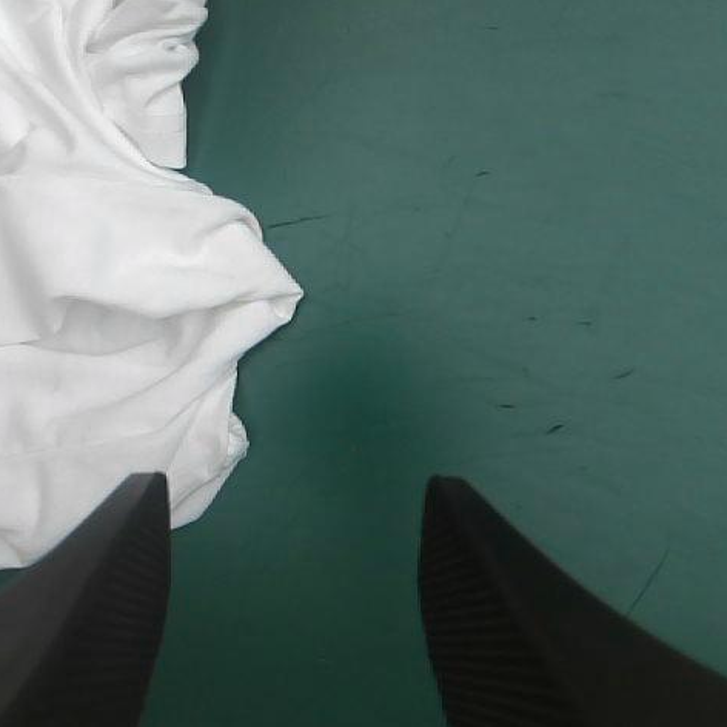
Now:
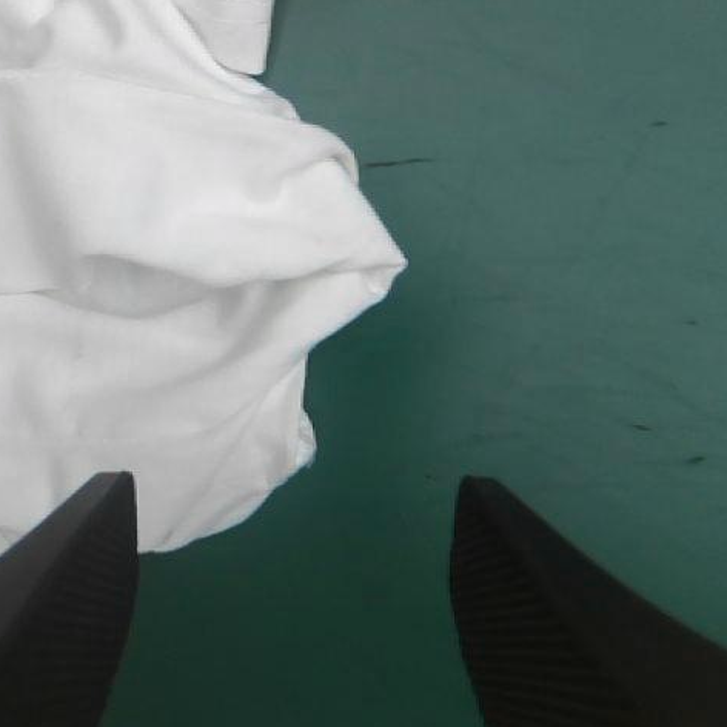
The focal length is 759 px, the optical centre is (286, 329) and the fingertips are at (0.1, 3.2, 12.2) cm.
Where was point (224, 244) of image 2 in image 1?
[158, 284]
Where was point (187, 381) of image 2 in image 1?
[140, 397]
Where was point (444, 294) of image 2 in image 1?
[338, 316]
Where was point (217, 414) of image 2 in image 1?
[163, 417]
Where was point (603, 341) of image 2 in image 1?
[465, 340]
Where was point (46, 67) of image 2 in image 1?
[22, 171]
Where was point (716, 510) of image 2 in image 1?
[580, 469]
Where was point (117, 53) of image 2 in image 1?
[71, 157]
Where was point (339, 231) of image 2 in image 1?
[247, 271]
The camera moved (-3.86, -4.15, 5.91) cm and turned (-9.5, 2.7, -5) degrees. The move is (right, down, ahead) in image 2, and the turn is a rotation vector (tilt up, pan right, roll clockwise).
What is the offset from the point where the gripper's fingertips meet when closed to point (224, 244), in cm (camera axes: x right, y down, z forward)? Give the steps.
In image 1: (158, 284)
Lens distortion: small
Corrected for the turn = (158, 284) rotated by (9.5, -2.7, 5) degrees = (127, 141)
Shift in y = 141 - 244 = -103 px
Pixels from centre = 141 - 329 = -188 px
Depth = (focal length * move down - pixels from centre * move ahead) / shift = (759 * (-4.15) - (-188) * 5.91) / (-103) = (-3149.85 - (-1111.08)) / (-103) = -2038.77 / (-103) = 19.8 cm
Right of the camera = (x - centre x) * depth / focal length = (224 - 286) * 19.8 / 759 = -1.6 cm
Down from the camera = (y - centre y) * depth / focal length = (244 - 329) * 19.8 / 759 = -2.2 cm
From the fingertips = (right, down, depth) - fingertips = (-1.6, -2.2, 19.8) - (0.1, 3.2, 12.2) = (-1.7, -5.4, 7.6) cm
Between the fingers? no
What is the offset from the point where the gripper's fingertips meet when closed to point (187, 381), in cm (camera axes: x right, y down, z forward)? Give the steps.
In image 1: (140, 397)
Lens distortion: small
Corrected for the turn = (140, 397) rotated by (9.5, -2.7, 5) degrees = (103, 256)
Shift in y = 256 - 381 = -125 px
Pixels from centre = 256 - 329 = -73 px
Depth = (focal length * move down - pixels from centre * move ahead) / shift = (759 * (-4.15) - (-73) * 5.91) / (-125) = (-3149.85 - (-431.43)) / (-125) = -2718.42 / (-125) = 21.7 cm
Right of the camera = (x - centre x) * depth / focal length = (187 - 286) * 21.7 / 759 = -2.8 cm
Down from the camera = (y - centre y) * depth / focal length = (381 - 329) * 21.7 / 759 = 1.5 cm
From the fingertips = (right, down, depth) - fingertips = (-2.8, 1.5, 21.7) - (0.1, 3.2, 12.2) = (-2.9, -1.7, 9.5) cm
Between the fingers? no
